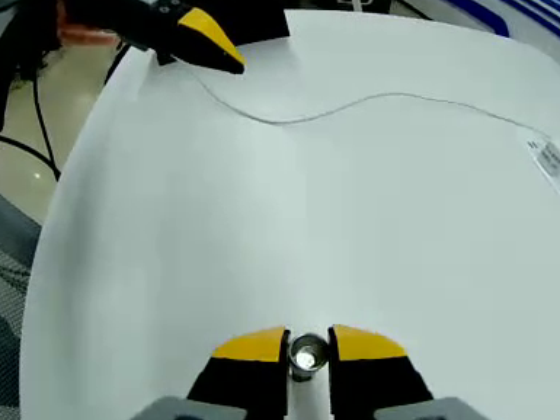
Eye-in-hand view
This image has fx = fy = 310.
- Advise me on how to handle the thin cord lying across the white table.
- Move it gently and avoid tugging, so that the tag at its end isn't torn off.
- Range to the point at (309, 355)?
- Its depth is about 0.129 metres.
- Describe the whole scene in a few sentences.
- A smooth white table with rounded edges fills most of the view, with a thin pale cord and a white tag lying on it. Black and yellow gripper fingers reach in from the bottom, and another black and yellow gripper tip is visible at the upper left. Part of a floor, some dark cables and a dark mesh surface can be seen past the table's left edge.
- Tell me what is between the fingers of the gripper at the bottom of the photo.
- A small, round, dark-rimmed object with a shiny centre is between the fingers.
